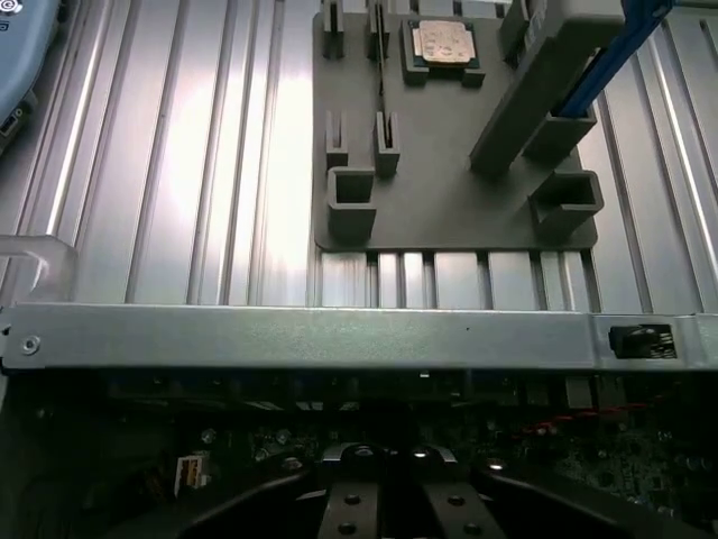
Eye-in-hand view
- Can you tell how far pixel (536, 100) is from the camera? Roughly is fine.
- About 26 cm
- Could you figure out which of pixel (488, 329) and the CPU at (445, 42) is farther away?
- The CPU at (445, 42)
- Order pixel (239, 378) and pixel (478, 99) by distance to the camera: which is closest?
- Pixel (239, 378)
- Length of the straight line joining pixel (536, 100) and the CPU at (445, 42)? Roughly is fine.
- About 13 cm
